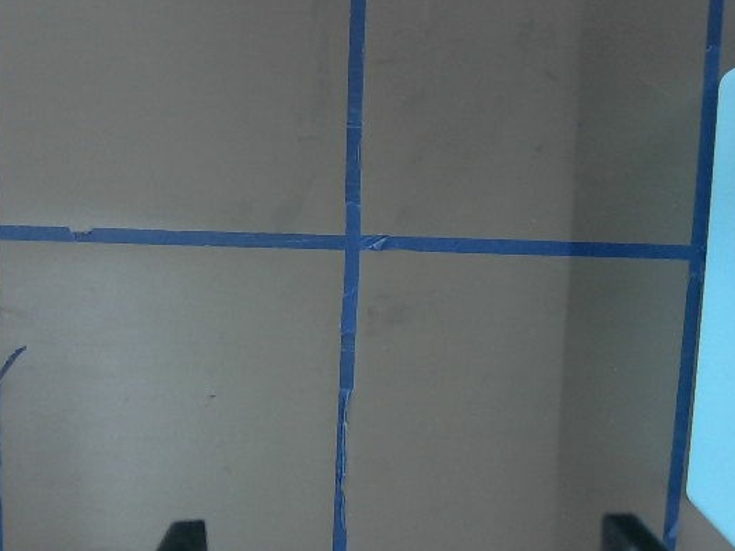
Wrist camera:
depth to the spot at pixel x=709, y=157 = 44.4 cm
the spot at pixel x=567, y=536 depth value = 46.4 cm
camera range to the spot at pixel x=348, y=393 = 45.0 cm
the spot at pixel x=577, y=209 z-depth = 44.4 cm
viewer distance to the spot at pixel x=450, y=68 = 43.3 cm
